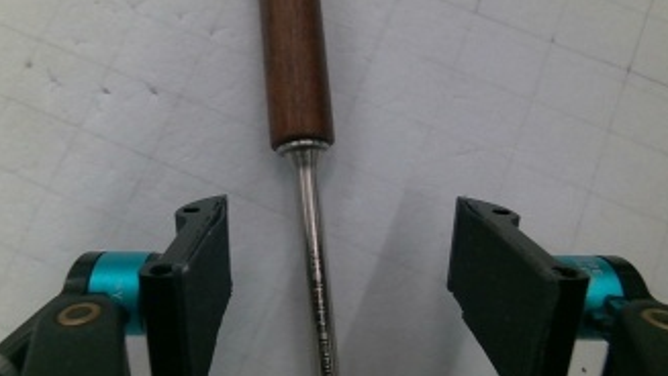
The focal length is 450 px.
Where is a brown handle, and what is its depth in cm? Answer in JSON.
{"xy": [293, 39], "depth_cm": 11.6}
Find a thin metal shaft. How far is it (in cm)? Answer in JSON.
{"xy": [303, 152], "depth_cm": 11.7}
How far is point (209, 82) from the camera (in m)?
0.131
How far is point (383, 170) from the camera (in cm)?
12.7
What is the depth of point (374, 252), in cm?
12.4
